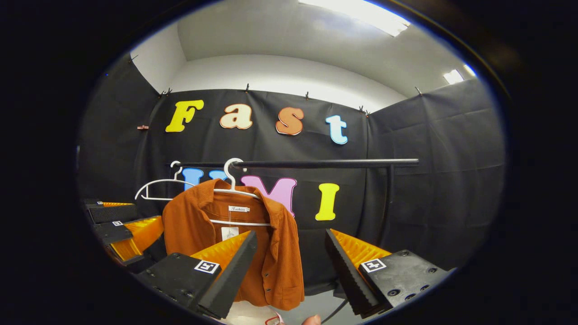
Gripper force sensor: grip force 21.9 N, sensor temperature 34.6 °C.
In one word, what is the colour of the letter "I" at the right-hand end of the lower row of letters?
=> Yellow
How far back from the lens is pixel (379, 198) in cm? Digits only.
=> 91
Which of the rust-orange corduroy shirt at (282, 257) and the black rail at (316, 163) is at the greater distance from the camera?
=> rust-orange corduroy shirt
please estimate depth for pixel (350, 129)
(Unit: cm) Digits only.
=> 112
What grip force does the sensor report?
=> The sensor reports a grip force of 21.9 N.
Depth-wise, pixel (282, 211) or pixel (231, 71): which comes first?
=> pixel (282, 211)
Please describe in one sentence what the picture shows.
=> A fisheye view shows gripper jaws in front of a rust-orange shirt on a white hanger, with a horizontal rail and colourful letters against dark fabric behind it.
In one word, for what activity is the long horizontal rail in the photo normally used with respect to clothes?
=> Hanging
